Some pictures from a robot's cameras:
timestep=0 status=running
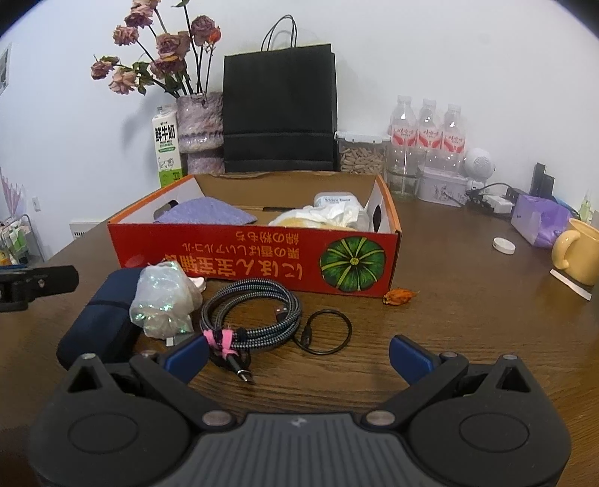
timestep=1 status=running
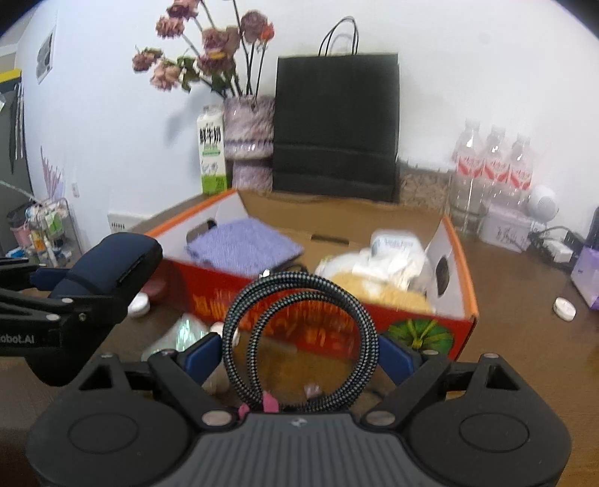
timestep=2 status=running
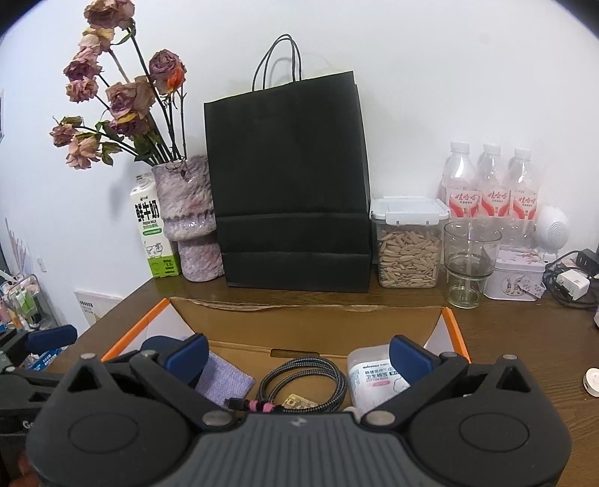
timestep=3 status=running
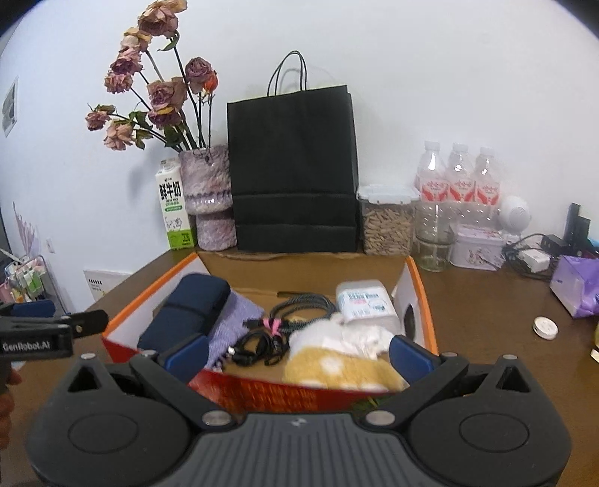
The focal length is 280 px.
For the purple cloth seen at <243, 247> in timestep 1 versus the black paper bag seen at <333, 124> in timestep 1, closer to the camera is the purple cloth.
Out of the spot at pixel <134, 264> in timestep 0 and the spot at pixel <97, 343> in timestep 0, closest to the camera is the spot at pixel <97, 343> in timestep 0.
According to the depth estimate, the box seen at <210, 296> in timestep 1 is 24 centimetres from the camera.
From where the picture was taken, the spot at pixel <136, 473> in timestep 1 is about 3 centimetres away.
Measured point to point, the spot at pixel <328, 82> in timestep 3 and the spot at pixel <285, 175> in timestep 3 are 24 centimetres apart.
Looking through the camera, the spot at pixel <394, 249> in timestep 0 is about 24 centimetres away.
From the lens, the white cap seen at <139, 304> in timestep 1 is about 27 centimetres away.
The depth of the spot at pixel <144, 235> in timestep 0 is 27 centimetres.
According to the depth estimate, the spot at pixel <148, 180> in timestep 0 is 81 centimetres from the camera.
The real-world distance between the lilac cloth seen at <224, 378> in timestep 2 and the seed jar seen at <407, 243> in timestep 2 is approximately 30 centimetres.
